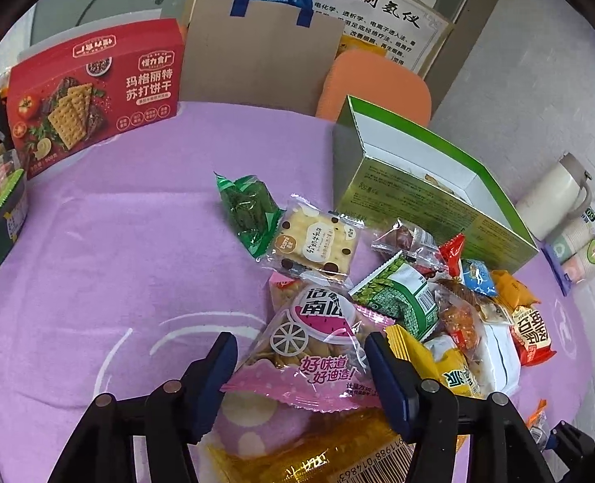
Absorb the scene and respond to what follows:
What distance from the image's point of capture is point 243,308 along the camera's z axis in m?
0.15

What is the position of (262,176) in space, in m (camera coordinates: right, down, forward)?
(-0.035, -0.065, 0.246)

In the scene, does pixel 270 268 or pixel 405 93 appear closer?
pixel 270 268

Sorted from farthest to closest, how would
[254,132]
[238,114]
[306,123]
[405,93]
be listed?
[405,93] > [306,123] > [238,114] > [254,132]

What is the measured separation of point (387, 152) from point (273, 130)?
191 millimetres

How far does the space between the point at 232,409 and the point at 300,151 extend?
0.28 meters

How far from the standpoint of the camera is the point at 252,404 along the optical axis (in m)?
0.12

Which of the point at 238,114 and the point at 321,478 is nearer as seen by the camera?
the point at 321,478

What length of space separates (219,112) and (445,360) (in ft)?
1.30

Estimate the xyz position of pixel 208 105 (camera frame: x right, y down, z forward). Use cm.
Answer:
(-14.0, -22.0, 34.2)

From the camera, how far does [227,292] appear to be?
0.16 meters

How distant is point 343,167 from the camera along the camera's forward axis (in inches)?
9.51

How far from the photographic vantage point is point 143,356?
0.12 meters

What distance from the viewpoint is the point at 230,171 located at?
0.24 metres

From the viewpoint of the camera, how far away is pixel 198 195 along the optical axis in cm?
20.8

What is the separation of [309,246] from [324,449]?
5.19 inches

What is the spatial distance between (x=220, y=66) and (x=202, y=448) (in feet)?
2.55

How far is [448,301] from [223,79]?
0.74 meters

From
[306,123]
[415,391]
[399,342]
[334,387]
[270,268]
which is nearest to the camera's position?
[415,391]

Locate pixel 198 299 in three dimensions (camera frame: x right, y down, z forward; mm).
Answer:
(-63, 35, 149)

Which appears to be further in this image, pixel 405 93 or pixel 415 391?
pixel 405 93

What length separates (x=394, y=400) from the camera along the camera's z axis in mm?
65

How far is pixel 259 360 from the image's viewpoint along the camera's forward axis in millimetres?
92
